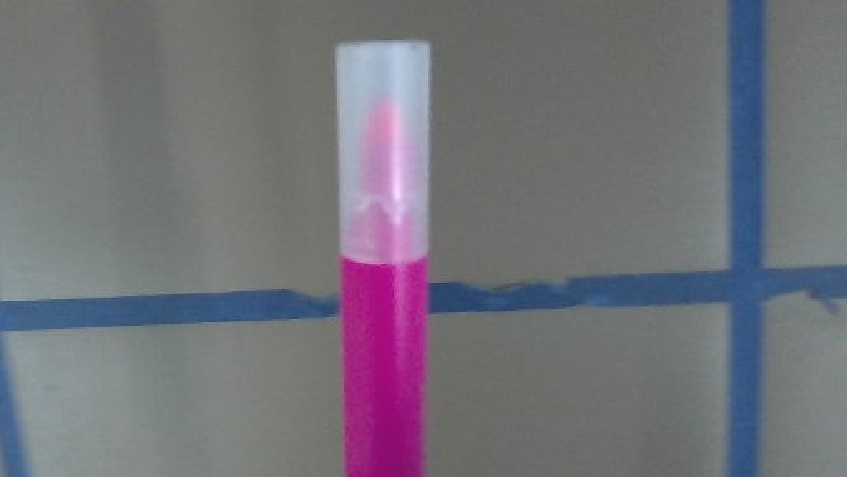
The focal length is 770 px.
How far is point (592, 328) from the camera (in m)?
0.235
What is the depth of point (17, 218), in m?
0.245
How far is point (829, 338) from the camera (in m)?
0.229
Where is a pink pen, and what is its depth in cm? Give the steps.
Position in the image: (384, 77)
Opposite edges: (344, 349), (425, 349)
Apparent span = 425 − 344 = 81 px
True span ≈ 1.4 cm
Depth = focal length × true span / apparent span = 770 × 1.4 / 81 = 13.3 cm
